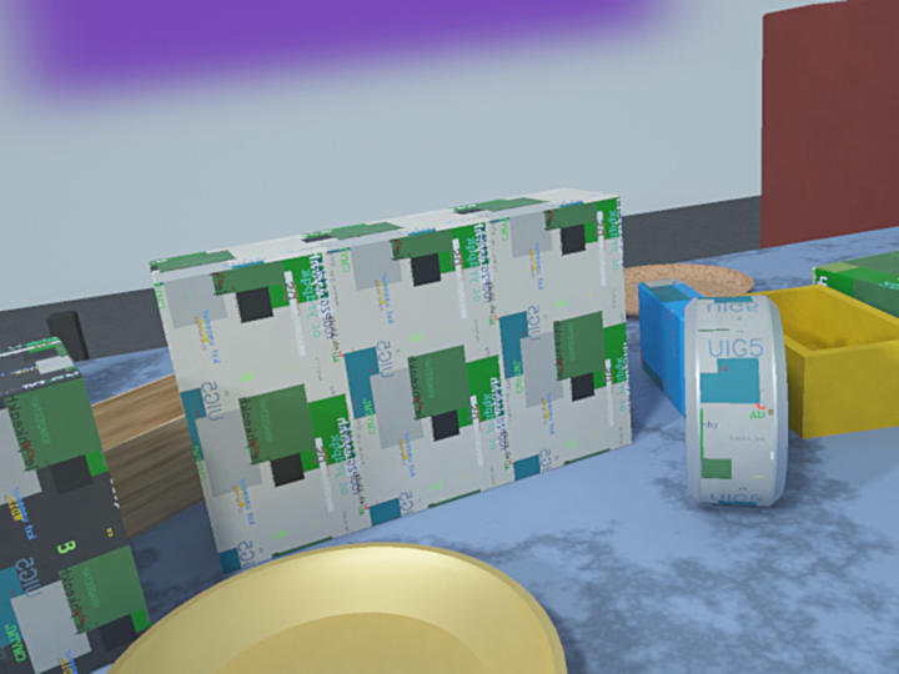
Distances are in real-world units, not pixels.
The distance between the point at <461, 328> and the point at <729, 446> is 0.117 m.
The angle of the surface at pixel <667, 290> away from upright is 90 deg.
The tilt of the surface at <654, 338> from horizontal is 90 deg.
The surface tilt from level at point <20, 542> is 90 deg.
